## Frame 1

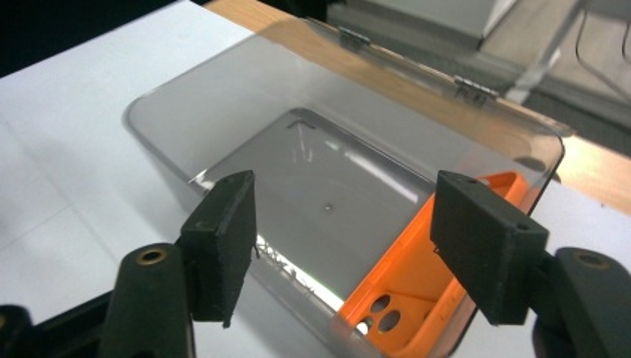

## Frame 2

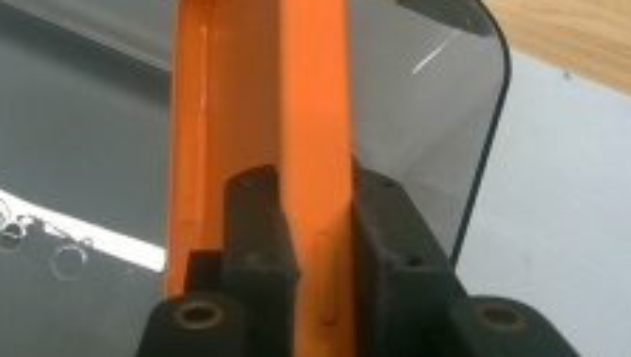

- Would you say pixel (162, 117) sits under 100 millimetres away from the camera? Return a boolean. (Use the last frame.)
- False
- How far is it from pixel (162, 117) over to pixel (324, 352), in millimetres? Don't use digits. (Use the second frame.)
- One hundred sixty-two millimetres.
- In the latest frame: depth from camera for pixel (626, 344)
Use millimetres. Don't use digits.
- Two hundred forty millimetres.
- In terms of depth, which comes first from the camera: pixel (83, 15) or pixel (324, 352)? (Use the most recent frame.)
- Pixel (324, 352).
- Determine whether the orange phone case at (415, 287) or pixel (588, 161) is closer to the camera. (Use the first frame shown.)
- The orange phone case at (415, 287).
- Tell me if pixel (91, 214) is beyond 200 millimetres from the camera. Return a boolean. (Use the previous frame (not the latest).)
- True
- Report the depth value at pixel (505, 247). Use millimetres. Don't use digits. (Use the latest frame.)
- Two hundred forty-two millimetres.
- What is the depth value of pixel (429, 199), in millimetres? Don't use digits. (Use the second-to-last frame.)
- Two hundred seventy-one millimetres.
